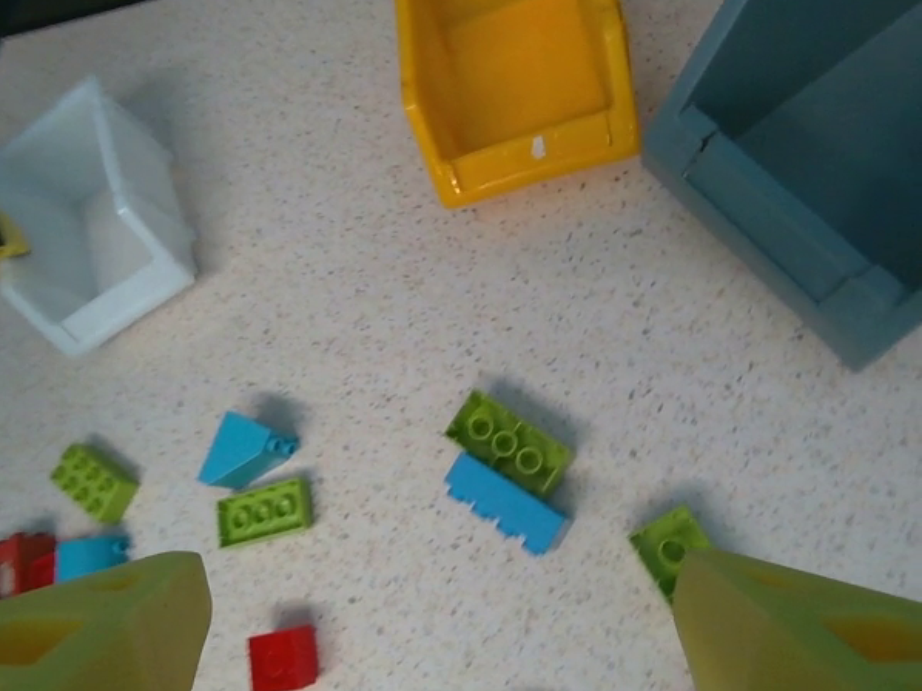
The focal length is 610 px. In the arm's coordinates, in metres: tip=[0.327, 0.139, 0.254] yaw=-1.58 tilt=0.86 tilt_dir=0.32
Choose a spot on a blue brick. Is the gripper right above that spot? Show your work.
Blue brick: pixel (503, 505)
Going straight down, the gripper lands at: (607, 569)
Offset right in the picture ≈ -0.045 m
Offset up in the picture ≈ 0.032 m
Picture right, in the arm's axes = (cos(yaw), sin(yaw)) = (cos(-1.58), sin(-1.58)) = (-0.009, -1.000)
Picture up, in the arm's axes = (-sin(yaw), cos(yaw)) = (1.000, -0.009)
Move = offset right × picture right + offset up × picture up = -0.045 × (-0.009, -1.000) + 0.032 × (1.000, -0.009) = (0.032, 0.045) m
Goal = tip + move = (0.327, 0.139) + (0.032, 0.045) = (0.359, 0.184) m
Distance to move = √(0.032² + 0.045²) = 0.055 m
Lined up (within 0.02 m)? 0.055 ≥ 0.02, so no
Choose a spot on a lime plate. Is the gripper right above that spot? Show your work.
Lime plate: pixel (264, 512)
Going straight down, the gripper lands at: (607, 569)
Offset right in the picture ≈ -0.206 m
Offset up in the picture ≈ 0.035 m
Picture right, in the arm's axes = (cos(yaw), sin(yaw)) = (cos(-1.58), sin(-1.58)) = (-0.009, -1.000)
Picture up, in the arm's axes = (-sin(yaw), cos(yaw)) = (1.000, -0.009)
Move = offset right × picture right + offset up × picture up = -0.206 × (-0.009, -1.000) + 0.035 × (1.000, -0.009) = (0.037, 0.206) m
Goal = tip + move = (0.327, 0.139) + (0.037, 0.206) = (0.364, 0.345) m
Distance to move = √(0.037² + 0.206²) = 0.209 m
Lined up (within 0.02 m)? 0.209 ≥ 0.02, so no
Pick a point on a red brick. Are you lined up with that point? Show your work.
Red brick: pixel (284, 659)
Going straight down, the gripper lands at: (607, 569)
Offset right in the picture ≈ -0.177 m
Offset up in the picture ≈ -0.047 m
Picture right, in the arm's axes = (cos(yaw), sin(yaw)) = (cos(-1.58), sin(-1.58)) = (-0.009, -1.000)
Picture up, in the arm's axes = (-sin(yaw), cos(yaw)) = (1.000, -0.009)
Move = offset right × picture right + offset up × picture up = -0.177 × (-0.009, -1.000) + (-0.047) × (1.000, -0.009) = (-0.045, 0.177) m
Goal = tip + move = (0.327, 0.139) + (-0.045, 0.177) = (0.282, 0.316) m
Distance to move = √((-0.045)² + 0.177²) = 0.183 m
Lined up (within 0.02 m)? 0.183 ≥ 0.02, so no
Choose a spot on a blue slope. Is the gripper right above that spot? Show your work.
Blue slope: pixel (239, 452)
Going straight down, the gripper lands at: (607, 569)
Offset right in the picture ≈ -0.210 m
Offset up in the picture ≈ 0.069 m
Picture right, in the arm's axes = (cos(yaw), sin(yaw)) = (cos(-1.58), sin(-1.58)) = (-0.009, -1.000)
Picture up, in the arm's axes = (-sin(yaw), cos(yaw)) = (1.000, -0.009)
Move = offset right × picture right + offset up × picture up = -0.210 × (-0.009, -1.000) + 0.069 × (1.000, -0.009) = (0.071, 0.209) m
Goal = tip + move = (0.327, 0.139) + (0.071, 0.209) = (0.398, 0.348) m
Distance to move = √(0.071² + 0.209²) = 0.221 m
Lined up (within 0.02 m)? 0.221 ≥ 0.02, so no
